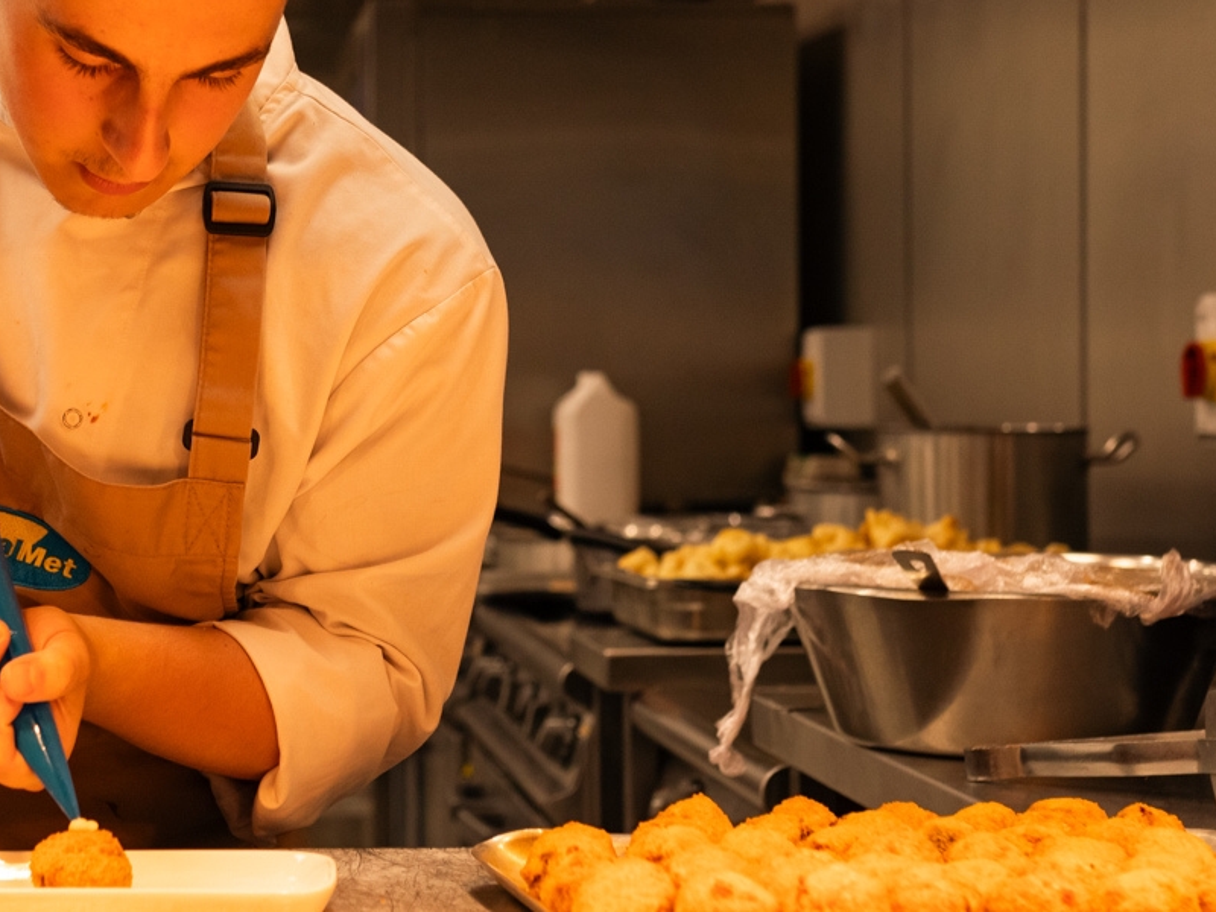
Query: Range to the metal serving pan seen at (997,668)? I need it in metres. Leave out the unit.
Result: 1.86
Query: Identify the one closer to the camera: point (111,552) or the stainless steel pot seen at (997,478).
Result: point (111,552)
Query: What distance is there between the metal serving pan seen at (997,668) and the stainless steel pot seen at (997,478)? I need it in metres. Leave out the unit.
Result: 1.03
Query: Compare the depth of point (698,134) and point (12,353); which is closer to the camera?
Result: point (12,353)
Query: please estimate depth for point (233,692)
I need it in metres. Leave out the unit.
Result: 1.56
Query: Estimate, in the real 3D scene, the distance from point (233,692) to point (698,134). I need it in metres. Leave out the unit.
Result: 2.53
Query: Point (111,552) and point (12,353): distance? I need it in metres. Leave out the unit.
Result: 0.14
